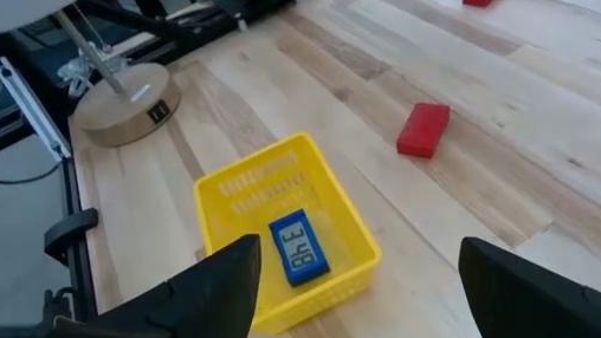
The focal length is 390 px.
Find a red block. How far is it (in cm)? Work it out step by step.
Location: (426, 123)
Endpoints: (407, 121), (439, 136)
Apparent size = √((439 - 407)² + (136 - 121)²) = 35 px
Actual size ≈ 3.6 cm
Depth = focal length × actual size / apparent size = 390 × 3.6 / 35 = 40.1 cm
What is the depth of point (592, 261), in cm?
27.7
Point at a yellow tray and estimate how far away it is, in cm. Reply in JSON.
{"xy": [282, 182], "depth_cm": 36.5}
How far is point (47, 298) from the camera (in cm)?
31.6
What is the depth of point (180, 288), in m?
0.072
